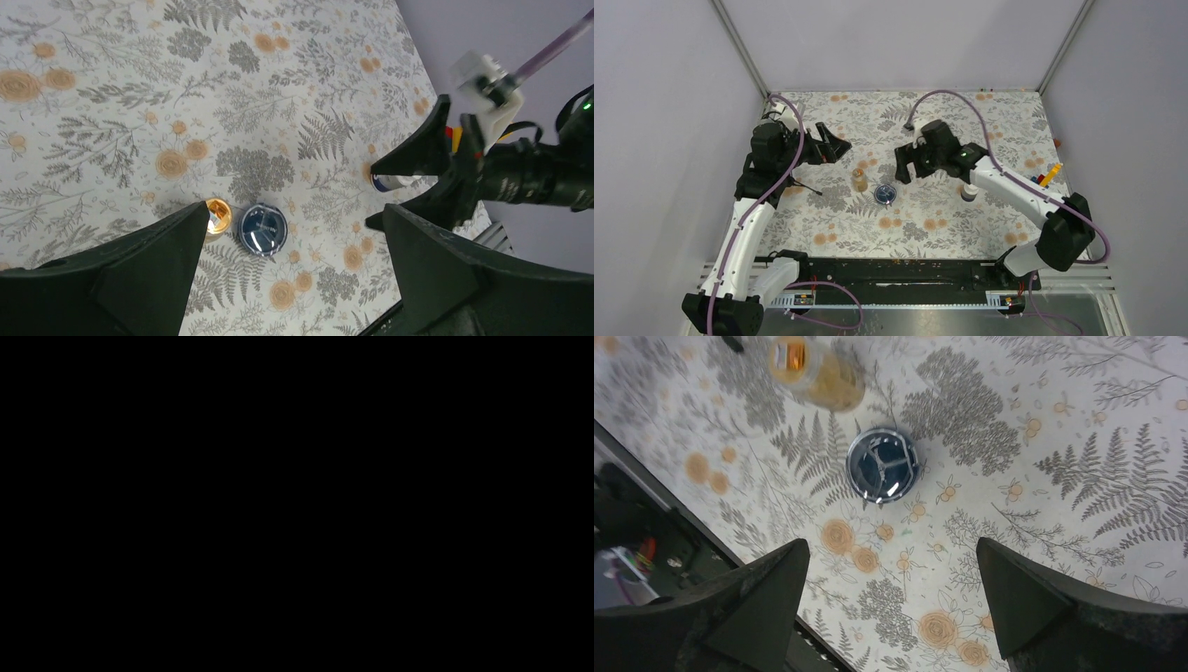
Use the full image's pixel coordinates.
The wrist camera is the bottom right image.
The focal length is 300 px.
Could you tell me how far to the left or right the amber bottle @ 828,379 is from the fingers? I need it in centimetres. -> 5.4cm to the left
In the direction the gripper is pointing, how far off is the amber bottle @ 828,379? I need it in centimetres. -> 16.2cm
